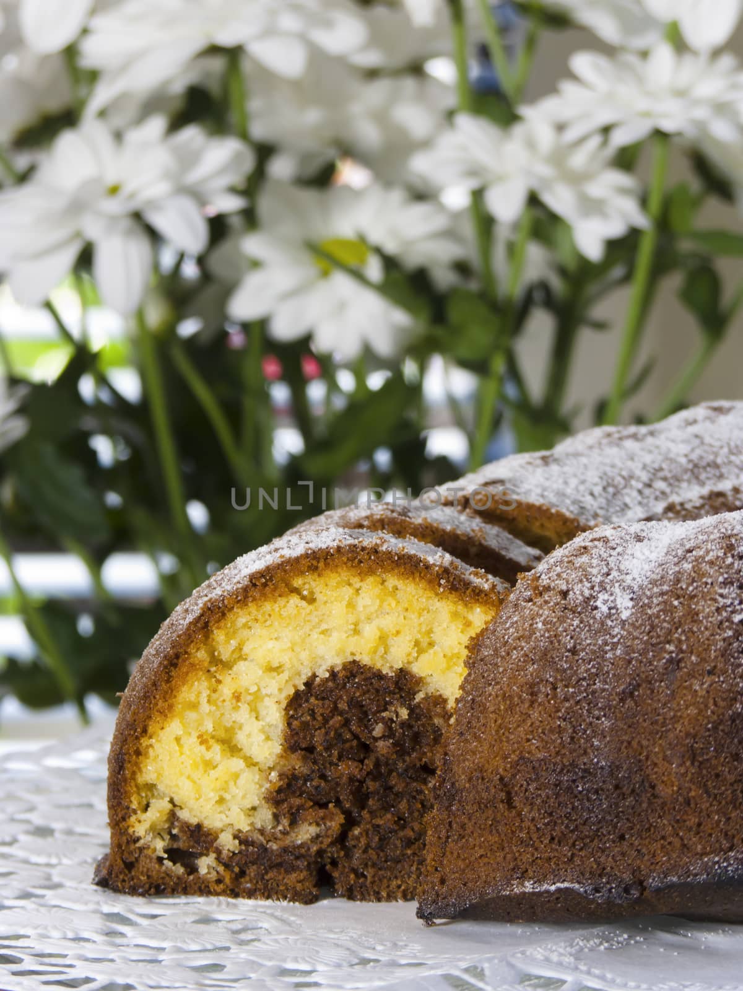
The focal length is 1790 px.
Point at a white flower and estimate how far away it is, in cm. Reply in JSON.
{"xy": [537, 176], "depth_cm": 47.9}
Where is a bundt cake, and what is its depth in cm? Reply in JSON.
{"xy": [293, 721], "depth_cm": 39.0}
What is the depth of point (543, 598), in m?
0.362
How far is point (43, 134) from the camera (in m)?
0.547
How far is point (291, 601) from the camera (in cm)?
38.6
